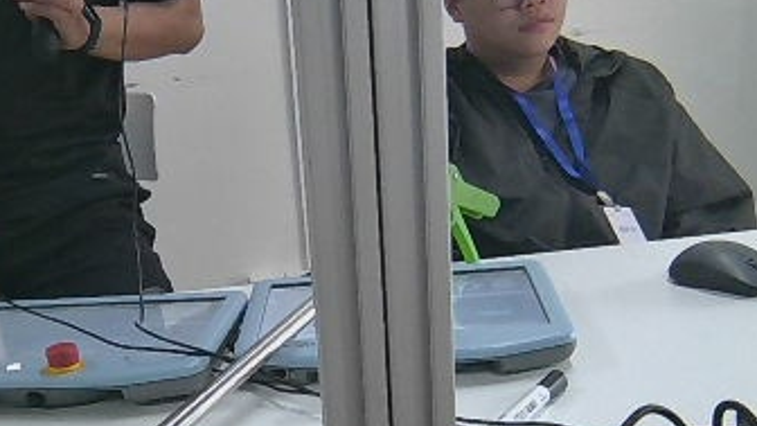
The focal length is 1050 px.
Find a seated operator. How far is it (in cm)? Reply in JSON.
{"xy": [557, 98], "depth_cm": 160.6}
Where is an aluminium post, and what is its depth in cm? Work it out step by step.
Location: (372, 145)
Edge pixels: (302, 152), (446, 145)
Span in pixels = sqrt((446 - 302)^2 + (152 - 145)^2) = 144 px
Physical span ≈ 6.2 cm
Distance = focal length * physical span / span in pixels = 1050 * 6.2 / 144 = 45.2 cm
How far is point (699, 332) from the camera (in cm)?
95.6
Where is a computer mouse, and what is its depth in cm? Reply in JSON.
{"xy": [724, 269], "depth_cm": 104.6}
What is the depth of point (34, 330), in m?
1.062
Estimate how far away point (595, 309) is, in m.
1.033
